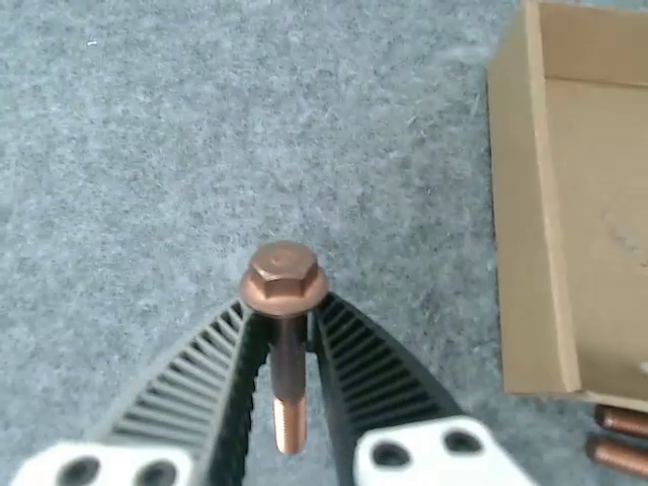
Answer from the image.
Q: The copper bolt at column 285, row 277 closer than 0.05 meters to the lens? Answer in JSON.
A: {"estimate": false}
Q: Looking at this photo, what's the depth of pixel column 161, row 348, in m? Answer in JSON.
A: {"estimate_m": 0.182}
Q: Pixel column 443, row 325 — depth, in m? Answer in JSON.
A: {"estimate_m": 0.189}
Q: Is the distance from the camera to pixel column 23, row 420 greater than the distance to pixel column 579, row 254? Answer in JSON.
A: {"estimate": false}
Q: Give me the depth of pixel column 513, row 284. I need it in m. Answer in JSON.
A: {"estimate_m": 0.176}
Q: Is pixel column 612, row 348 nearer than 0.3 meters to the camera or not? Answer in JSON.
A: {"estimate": true}
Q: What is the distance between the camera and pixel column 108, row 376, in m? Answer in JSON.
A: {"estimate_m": 0.178}
